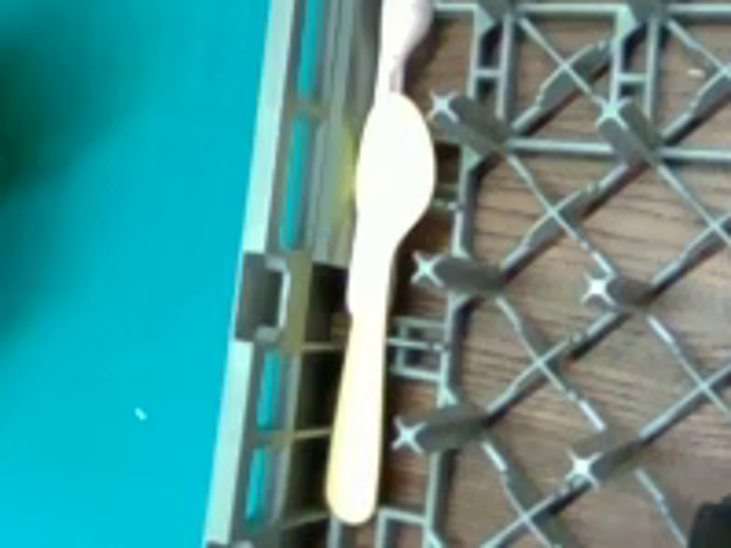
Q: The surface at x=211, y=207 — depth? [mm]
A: 516 mm.
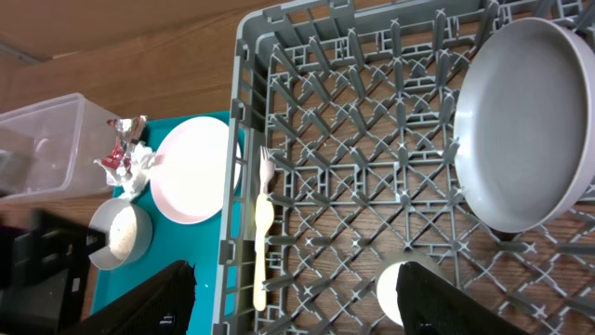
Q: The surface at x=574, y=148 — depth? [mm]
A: 204 mm.
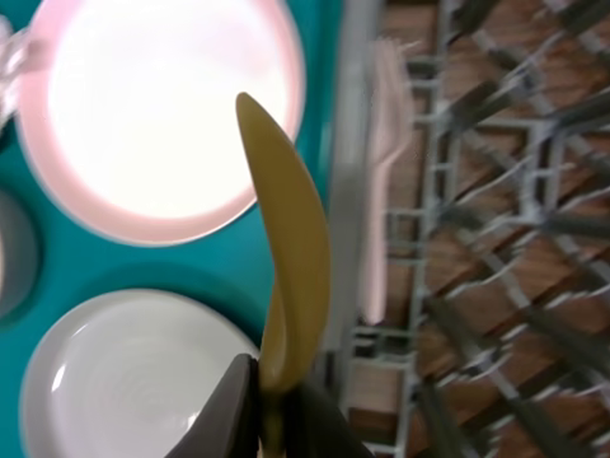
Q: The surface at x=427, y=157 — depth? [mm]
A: 241 mm.
